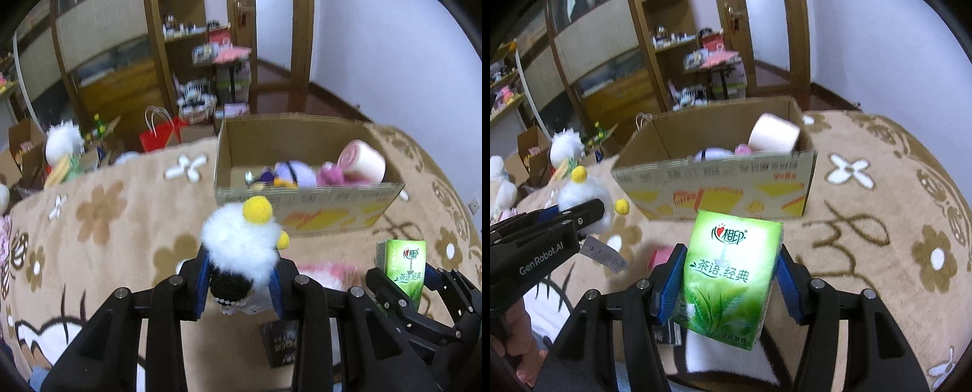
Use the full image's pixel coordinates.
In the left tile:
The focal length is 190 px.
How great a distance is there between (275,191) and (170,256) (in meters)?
0.183

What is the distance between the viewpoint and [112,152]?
0.878m

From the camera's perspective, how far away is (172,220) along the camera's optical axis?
29.0cm

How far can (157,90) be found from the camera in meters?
1.050

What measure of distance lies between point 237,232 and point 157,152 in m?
0.396

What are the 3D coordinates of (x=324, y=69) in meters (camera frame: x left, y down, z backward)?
(-0.930, -1.390, -1.519)

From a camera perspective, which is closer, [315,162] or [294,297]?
[294,297]

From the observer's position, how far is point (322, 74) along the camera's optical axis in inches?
62.06

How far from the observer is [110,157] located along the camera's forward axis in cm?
84.6

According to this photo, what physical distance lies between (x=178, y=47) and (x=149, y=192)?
1261 mm

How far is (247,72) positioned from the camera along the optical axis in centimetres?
125.0

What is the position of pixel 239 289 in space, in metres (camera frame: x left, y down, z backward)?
(0.000, 0.046, -0.085)

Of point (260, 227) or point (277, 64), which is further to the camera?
point (277, 64)

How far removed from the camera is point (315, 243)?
0.827ft

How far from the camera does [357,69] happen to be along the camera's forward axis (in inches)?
43.12

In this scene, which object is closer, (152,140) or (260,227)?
(260,227)

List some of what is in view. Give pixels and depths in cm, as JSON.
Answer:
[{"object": "pink plastic-wrapped pack", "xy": [325, 271], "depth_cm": 20.7}, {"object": "dark tissue pack", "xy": [282, 343], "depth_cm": 15.7}, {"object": "open cardboard box", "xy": [310, 205], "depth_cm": 19.5}, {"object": "purple plush", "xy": [289, 175], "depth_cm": 26.8}, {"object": "red bag", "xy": [157, 139], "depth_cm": 74.7}, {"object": "pink roll", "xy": [362, 163], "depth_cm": 20.1}]

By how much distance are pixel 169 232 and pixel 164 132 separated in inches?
25.28
